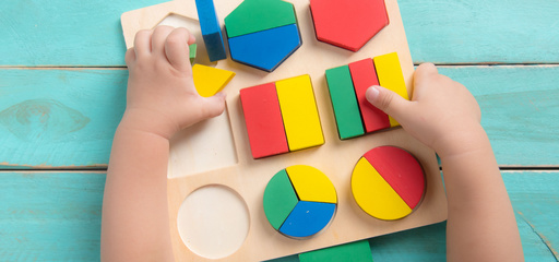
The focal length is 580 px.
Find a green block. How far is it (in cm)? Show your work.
Pixel: (344, 103)
Edge pixels: (336, 68), (353, 137)
Size in the image = sqrt((353 - 336)**2 + (137 - 68)**2) = 71 px
True size ~ 5.5 cm
Distance from the camera = focal length * true size / size in the image = 580 * 5.5 / 71 = 44.9 cm
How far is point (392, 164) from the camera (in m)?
0.447
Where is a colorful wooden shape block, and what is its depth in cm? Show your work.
Pixel: (299, 112)
Edge pixels: (292, 78), (307, 147)
Size in the image = sqrt((307 - 292)**2 + (147 - 78)**2) = 71 px
True size ~ 5.6 cm
Distance from the camera = focal length * true size / size in the image = 580 * 5.6 / 71 = 45.7 cm
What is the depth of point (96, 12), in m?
0.492
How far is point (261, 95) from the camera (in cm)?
45.5
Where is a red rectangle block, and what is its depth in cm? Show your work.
Pixel: (263, 120)
Edge pixels: (257, 86), (271, 155)
Size in the image = sqrt((271 - 257)**2 + (155 - 86)**2) = 70 px
True size ~ 5.5 cm
Distance from the camera = focal length * true size / size in the image = 580 * 5.5 / 70 = 45.6 cm
